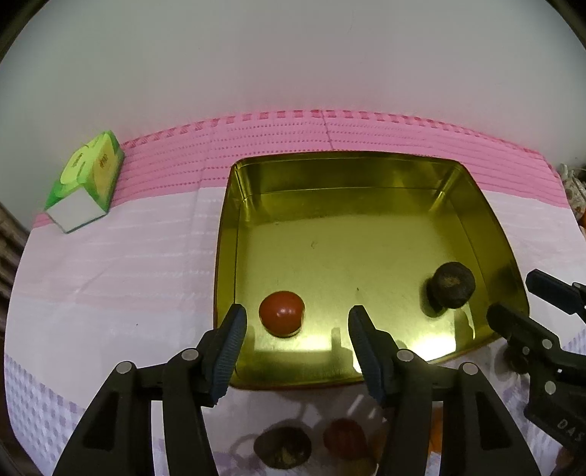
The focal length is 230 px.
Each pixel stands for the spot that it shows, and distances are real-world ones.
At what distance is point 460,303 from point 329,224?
0.440 ft

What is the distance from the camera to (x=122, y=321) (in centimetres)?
16.2

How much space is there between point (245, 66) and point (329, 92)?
0.128m

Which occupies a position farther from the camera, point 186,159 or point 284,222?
point 186,159

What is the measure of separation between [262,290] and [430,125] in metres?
0.371

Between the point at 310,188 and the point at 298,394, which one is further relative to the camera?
the point at 310,188

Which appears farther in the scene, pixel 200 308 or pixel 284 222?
pixel 284 222

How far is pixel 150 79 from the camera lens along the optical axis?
24.3cm

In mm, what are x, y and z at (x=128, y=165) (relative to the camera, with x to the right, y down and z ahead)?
(-254, -115, 283)

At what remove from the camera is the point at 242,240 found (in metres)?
0.204

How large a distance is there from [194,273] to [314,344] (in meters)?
0.116

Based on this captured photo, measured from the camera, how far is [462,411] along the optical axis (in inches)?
1.62

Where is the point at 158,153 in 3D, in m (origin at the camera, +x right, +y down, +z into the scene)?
(-0.201, -0.129, 0.291)

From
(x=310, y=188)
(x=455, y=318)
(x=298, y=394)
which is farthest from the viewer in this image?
(x=310, y=188)

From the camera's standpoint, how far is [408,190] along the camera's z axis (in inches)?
9.09

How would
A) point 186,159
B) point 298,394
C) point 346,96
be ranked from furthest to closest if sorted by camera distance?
point 346,96
point 186,159
point 298,394

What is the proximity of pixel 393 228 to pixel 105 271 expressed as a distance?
303 mm

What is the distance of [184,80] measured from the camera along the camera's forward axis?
0.260 metres

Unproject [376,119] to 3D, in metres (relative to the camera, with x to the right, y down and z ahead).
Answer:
(0.127, -0.183, 0.309)

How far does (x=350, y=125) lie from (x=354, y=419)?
34.3 cm

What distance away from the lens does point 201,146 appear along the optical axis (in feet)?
0.936

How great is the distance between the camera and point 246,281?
0.184 m

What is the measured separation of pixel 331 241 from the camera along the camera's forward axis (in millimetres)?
202
